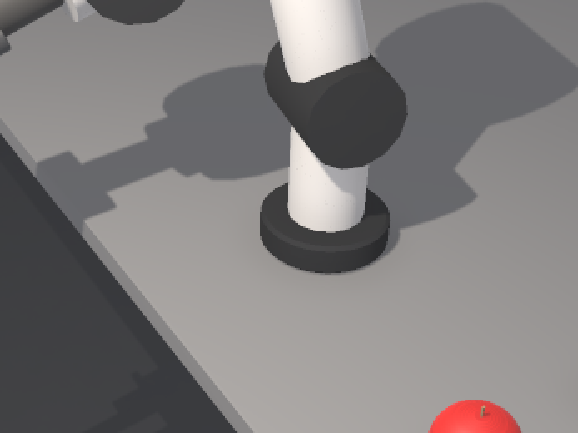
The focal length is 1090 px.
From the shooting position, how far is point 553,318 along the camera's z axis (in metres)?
1.086

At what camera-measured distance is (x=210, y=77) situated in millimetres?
1471

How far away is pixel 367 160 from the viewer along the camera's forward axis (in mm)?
1074

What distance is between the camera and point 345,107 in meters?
1.028

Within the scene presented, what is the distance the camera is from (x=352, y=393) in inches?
38.87

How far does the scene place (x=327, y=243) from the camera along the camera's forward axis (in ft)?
3.662

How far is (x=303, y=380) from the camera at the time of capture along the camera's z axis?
39.36 inches
